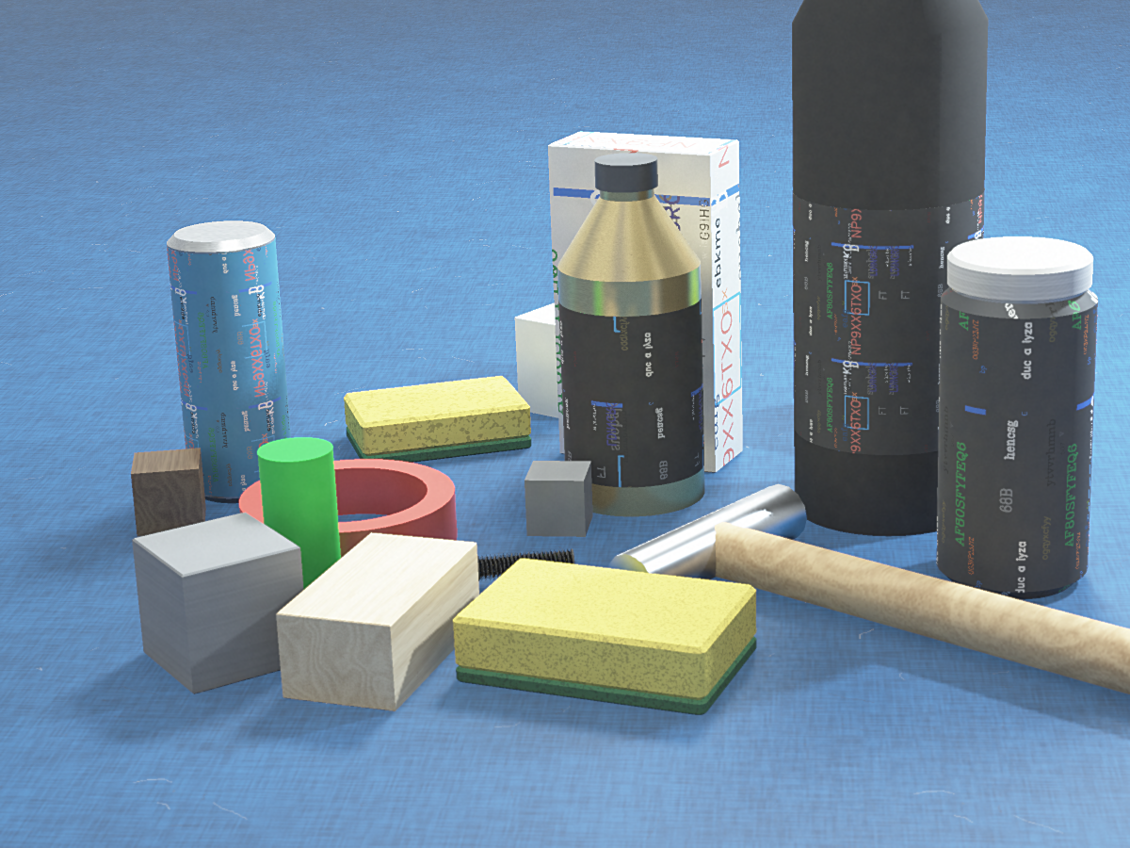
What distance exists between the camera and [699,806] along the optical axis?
0.80 meters

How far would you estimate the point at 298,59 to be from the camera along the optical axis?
251.5 cm

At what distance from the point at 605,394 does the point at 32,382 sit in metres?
0.43

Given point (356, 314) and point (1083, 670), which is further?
point (356, 314)

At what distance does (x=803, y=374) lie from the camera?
1049 mm

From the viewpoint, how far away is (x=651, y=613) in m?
0.89

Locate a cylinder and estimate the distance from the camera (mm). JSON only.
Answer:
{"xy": [302, 499], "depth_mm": 958}

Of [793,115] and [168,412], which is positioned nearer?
[793,115]

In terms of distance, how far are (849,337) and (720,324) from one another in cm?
11.4

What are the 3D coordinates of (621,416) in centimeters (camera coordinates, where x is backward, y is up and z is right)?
(-106.7, 0.3, 2.7)

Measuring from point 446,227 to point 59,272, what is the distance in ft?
0.95

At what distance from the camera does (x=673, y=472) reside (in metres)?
1.08

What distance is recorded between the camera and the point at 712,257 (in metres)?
1.10

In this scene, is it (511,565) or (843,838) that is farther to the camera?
(511,565)

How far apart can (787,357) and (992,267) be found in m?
0.41

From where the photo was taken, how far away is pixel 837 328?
1023 millimetres

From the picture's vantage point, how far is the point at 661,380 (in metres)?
1.06

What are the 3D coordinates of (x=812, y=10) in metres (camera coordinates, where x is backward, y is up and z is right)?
(-0.997, 0.184, 0.110)
